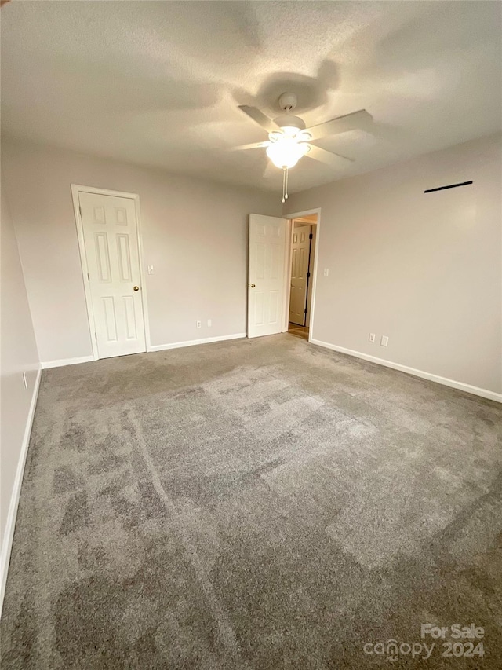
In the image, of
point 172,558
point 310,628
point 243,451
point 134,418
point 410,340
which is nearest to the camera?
point 310,628

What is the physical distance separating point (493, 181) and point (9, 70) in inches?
153

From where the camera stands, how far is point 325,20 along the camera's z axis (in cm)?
137

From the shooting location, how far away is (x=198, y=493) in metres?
1.51

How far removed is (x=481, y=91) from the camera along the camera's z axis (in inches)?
74.4

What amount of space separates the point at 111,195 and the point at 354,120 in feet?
9.41

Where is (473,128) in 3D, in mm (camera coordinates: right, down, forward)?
(1972, -1829, 2355)

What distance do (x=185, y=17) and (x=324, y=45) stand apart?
2.53 ft

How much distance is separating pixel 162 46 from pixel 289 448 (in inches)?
104

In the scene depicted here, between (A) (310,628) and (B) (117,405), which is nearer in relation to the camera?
(A) (310,628)

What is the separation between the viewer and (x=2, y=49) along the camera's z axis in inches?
60.7

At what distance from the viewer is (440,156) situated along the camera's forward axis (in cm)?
277

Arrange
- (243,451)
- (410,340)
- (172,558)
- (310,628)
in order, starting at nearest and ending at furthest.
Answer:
(310,628)
(172,558)
(243,451)
(410,340)

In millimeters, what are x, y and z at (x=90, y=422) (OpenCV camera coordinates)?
(-1301, 712, 2154)

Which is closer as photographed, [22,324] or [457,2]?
[457,2]

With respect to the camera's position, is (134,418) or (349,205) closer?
(134,418)

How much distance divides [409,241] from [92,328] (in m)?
4.04

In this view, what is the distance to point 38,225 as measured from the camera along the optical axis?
2947 mm

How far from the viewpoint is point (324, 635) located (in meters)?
0.93

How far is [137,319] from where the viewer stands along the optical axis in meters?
3.72

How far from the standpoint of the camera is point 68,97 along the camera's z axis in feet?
6.54

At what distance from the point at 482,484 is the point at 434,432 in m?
0.51

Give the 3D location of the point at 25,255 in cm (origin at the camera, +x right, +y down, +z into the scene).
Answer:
(-249, -87, 293)
